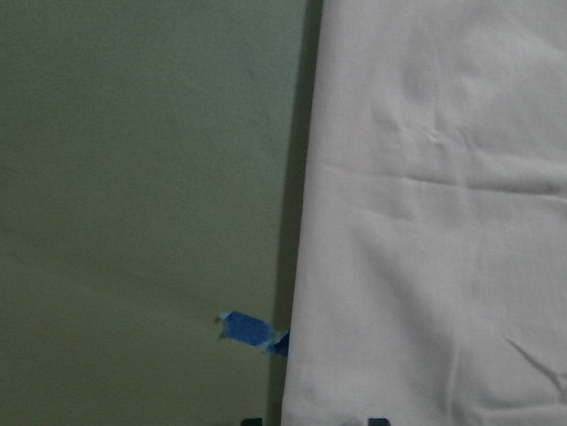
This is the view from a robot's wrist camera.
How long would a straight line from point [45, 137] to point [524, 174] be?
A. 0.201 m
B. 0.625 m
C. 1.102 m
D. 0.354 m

A

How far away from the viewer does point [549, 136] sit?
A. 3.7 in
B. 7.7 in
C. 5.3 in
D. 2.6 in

B

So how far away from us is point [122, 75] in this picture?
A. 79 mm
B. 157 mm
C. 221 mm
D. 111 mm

B

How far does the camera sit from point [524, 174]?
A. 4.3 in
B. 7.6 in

B

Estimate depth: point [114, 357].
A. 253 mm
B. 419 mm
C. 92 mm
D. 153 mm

D

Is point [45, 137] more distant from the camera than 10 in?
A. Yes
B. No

B

